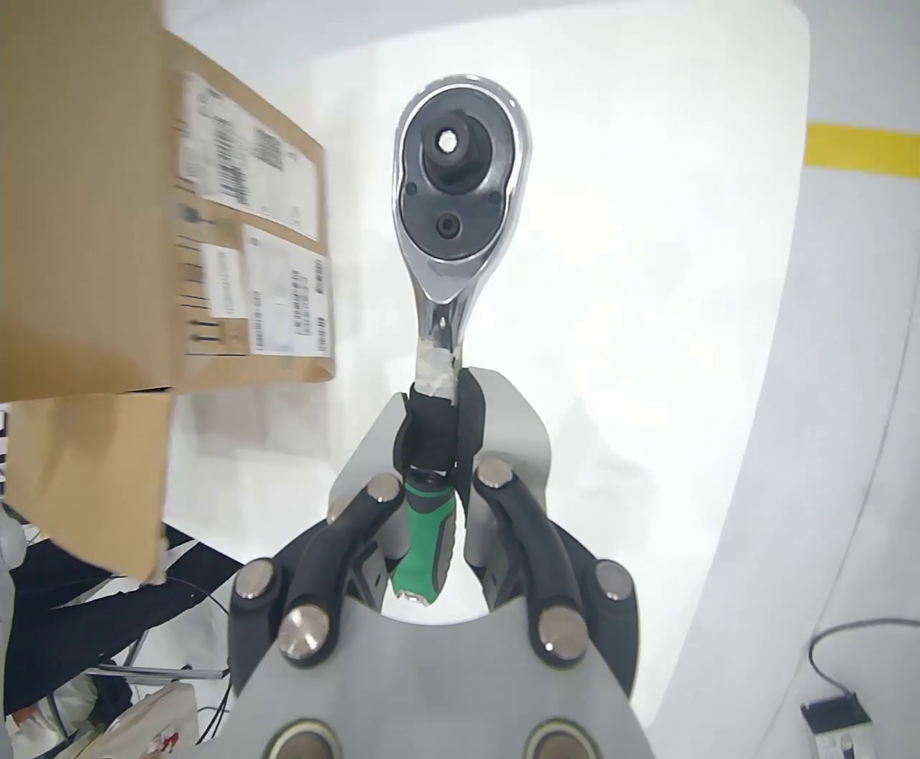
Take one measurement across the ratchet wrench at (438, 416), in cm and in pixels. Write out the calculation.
Actual span ≈ 16.7 cm
Opposite edges: (423, 602), (468, 76)
Apparent span = √((468 − 423)² + (602 − 76)²) = 528 px
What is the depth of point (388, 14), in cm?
30.3
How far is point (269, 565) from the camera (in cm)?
7.0
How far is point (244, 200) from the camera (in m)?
0.258
